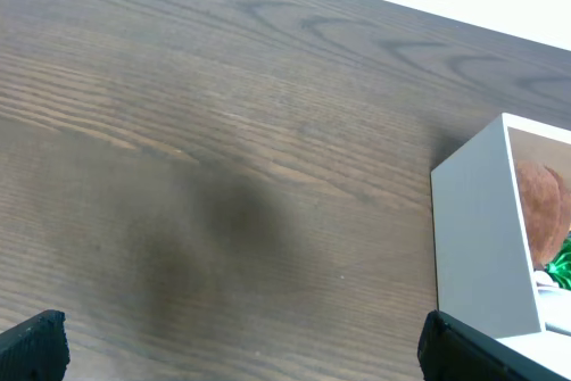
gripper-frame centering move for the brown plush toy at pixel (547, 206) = right by 252 mm, down by 63 mm
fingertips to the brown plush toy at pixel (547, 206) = 325 mm
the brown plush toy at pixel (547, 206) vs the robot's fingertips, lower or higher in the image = higher
